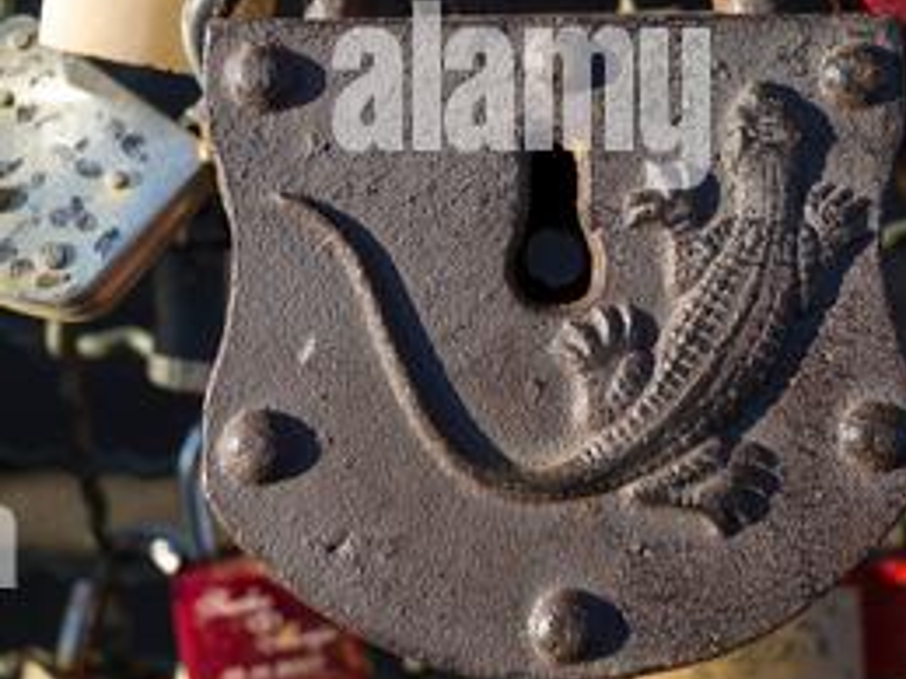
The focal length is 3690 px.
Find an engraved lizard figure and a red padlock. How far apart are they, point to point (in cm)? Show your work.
Engraved lizard figure: at (697, 344), depth ≈ 49.5 cm
Red padlock: at (257, 649), depth ≈ 60.7 cm
Gap across the image ≈ 8.8 cm
Depth gap = 60.7 − 49.5 = 11.2 cm
Total distance = √(gap across the image² + depth gap²) = √(8.8² + 11.2²) = 14.2 cm
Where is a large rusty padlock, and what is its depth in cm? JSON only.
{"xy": [564, 400], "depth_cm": 49.6}
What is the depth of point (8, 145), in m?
0.554
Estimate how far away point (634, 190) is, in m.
0.498
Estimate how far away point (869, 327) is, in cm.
49.6
